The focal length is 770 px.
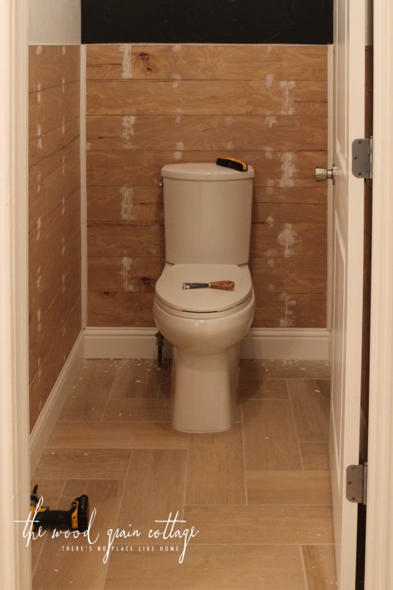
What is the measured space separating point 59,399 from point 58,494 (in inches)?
25.2

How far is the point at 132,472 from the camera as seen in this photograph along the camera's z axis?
8.30 feet

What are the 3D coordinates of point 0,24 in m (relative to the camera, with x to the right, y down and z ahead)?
(-0.37, -0.50, 1.44)

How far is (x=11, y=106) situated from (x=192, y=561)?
1.26 m

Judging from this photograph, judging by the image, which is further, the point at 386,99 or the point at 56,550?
the point at 56,550

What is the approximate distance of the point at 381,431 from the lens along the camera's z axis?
160 cm

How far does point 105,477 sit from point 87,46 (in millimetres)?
1849

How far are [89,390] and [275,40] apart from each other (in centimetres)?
167

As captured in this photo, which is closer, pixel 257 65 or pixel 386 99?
pixel 386 99

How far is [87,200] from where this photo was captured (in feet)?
11.3

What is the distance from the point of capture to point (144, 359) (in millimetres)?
3576

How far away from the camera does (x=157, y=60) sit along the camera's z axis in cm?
329

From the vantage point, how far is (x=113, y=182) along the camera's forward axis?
342 centimetres

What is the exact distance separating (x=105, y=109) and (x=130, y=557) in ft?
6.50

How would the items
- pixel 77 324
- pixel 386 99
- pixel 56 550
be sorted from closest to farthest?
pixel 386 99 < pixel 56 550 < pixel 77 324

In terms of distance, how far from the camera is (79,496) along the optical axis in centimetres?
234

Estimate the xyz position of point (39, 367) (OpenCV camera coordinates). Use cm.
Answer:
(-54, 25, 262)

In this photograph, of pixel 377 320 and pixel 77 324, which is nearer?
pixel 377 320

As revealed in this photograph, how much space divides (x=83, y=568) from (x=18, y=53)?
1.30 meters

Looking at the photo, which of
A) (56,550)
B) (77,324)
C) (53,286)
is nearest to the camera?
(56,550)

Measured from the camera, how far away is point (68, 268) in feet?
10.4

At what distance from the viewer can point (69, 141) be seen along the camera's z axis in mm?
3109

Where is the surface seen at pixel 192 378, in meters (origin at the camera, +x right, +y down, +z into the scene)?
(-0.01, 0.30, 2.82)
